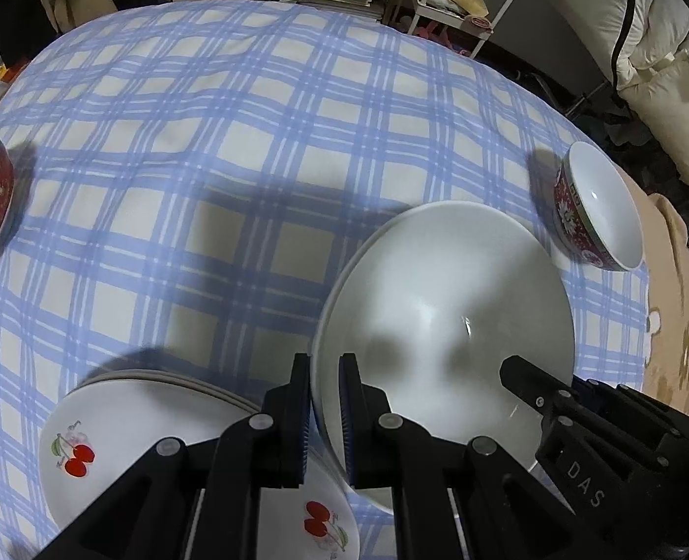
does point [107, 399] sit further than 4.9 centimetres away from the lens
Yes
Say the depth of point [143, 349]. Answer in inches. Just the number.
5.2
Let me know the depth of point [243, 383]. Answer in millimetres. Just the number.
143
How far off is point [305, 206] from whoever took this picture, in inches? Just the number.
6.5
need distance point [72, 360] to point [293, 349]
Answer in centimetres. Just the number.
13.7
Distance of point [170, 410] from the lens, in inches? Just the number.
4.5
